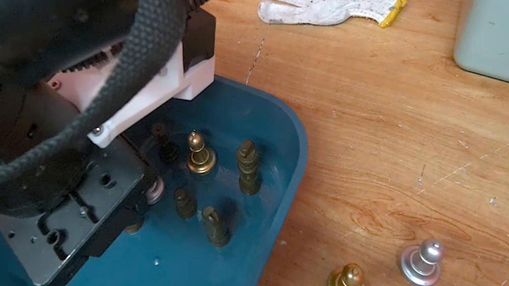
[request] Tell me the width of the silver pawn at <422, 257> in the real world. Reply in plain English.
[reply] The silver pawn at <422, 257> measures 0.027 m across.
[request] What's the as-the-crow-flies distance from the silver pawn at <422, 257> to the gold pawn at <346, 281>? Reply in plain English.
[reply] The silver pawn at <422, 257> and the gold pawn at <346, 281> sit about 0.051 m from each other.
